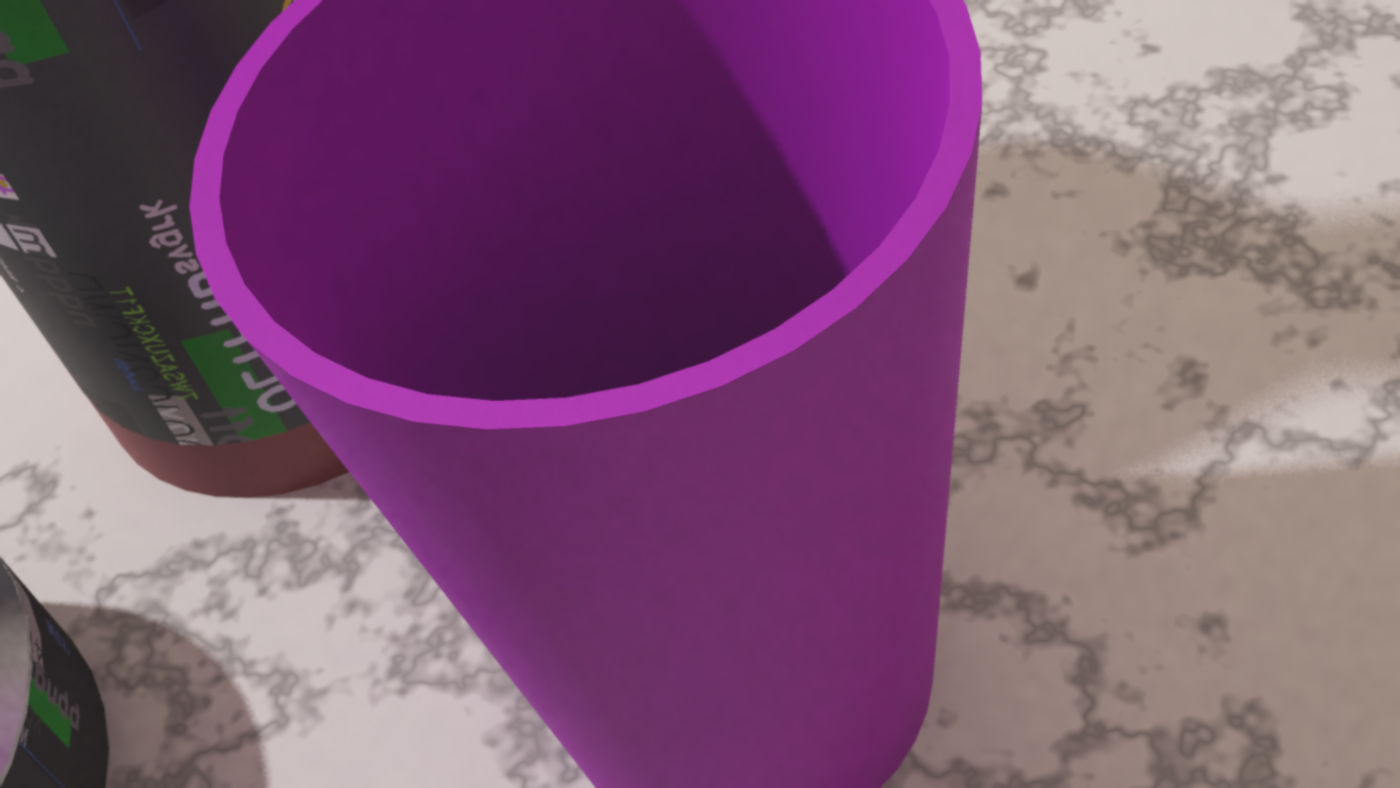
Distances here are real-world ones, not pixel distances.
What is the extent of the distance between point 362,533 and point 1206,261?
144 mm

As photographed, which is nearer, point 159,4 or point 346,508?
point 159,4

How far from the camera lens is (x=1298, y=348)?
0.28m

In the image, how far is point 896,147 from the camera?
0.658 feet

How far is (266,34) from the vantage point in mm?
191

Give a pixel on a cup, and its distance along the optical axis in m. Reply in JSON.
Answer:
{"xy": [614, 258], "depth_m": 0.237}

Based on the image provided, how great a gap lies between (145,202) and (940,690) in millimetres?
129

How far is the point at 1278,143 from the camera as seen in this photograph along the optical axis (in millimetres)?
309

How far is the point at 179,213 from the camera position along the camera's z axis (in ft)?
0.81

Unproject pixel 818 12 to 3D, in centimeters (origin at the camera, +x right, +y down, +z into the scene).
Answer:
(1.3, -4.2, 20.0)

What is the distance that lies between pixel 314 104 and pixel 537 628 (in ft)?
0.20

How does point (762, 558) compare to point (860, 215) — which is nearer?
point (762, 558)

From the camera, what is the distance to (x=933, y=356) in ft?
0.58

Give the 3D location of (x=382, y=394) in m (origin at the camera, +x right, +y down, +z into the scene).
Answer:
(-0.028, 0.000, 0.158)

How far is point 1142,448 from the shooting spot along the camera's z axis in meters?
0.28

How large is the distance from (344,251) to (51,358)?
145mm

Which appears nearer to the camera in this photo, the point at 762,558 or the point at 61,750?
the point at 762,558

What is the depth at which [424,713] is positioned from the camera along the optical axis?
0.27 m
